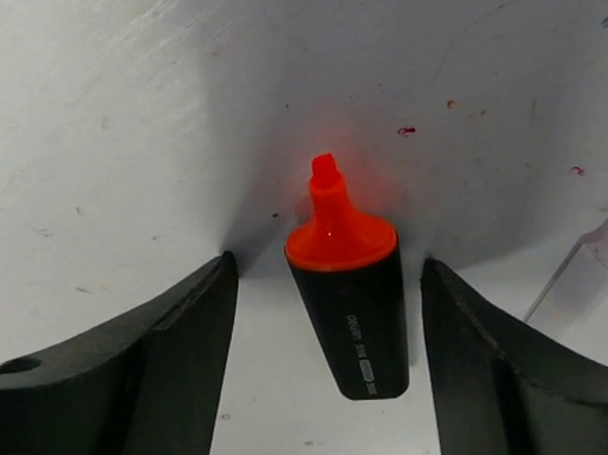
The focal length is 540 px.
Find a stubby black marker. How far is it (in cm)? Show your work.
Location: (345, 262)
Endpoints: (302, 298), (401, 260)
Apparent size = sqrt((401 - 302)^2 + (298 - 260)^2) = 106 px
Physical size: about 2.7 cm
Depth = focal length * physical size / apparent size = 540 * 2.7 / 106 = 13.8 cm
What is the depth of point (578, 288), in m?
0.154
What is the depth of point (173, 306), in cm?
10.3
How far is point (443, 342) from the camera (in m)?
0.112
